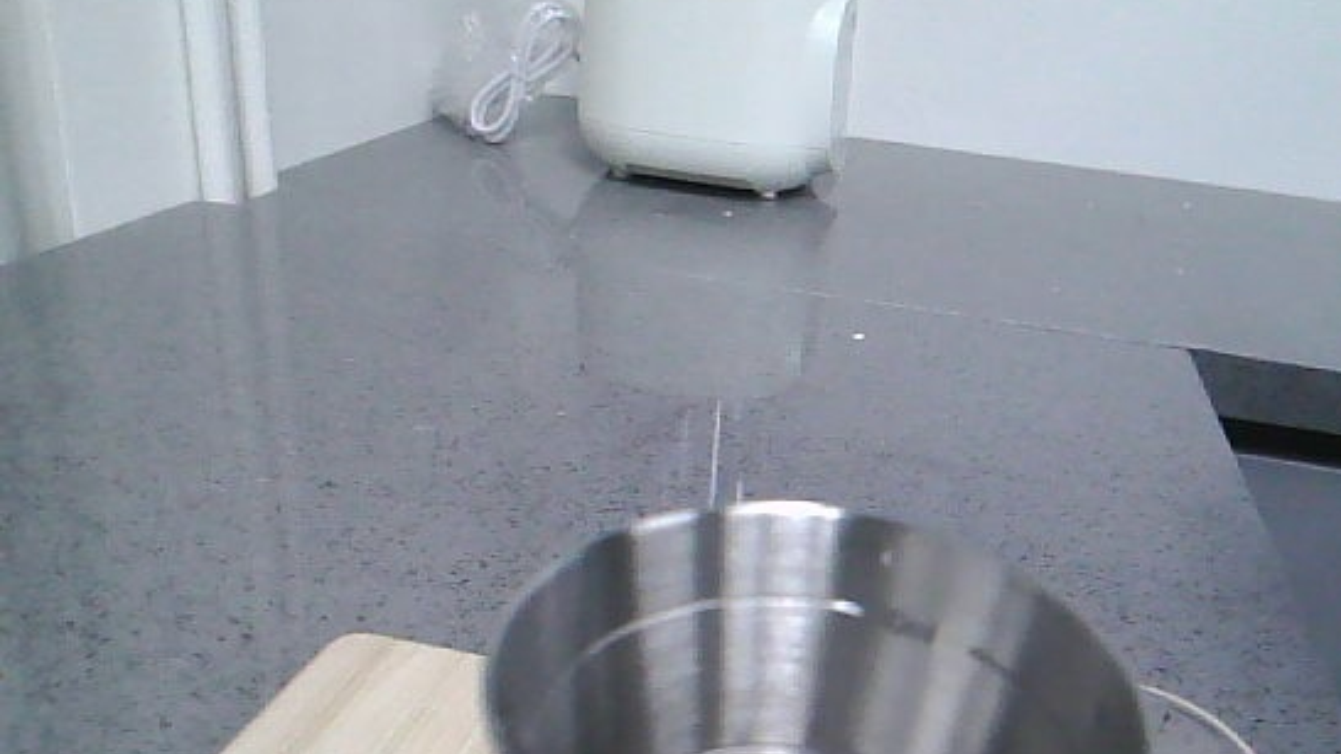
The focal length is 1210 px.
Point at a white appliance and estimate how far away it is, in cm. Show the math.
Pixel: (713, 82)
Edge pixels: (580, 89), (846, 89)
Size in the image = 846 − 580 = 266 px
Real size ≈ 20.3 cm
Depth = focal length × real size ÷ size in the image = 1210 × 20.3 ÷ 266 = 92.3 cm
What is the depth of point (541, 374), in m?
0.57
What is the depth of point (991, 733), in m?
0.10
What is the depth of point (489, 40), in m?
1.03
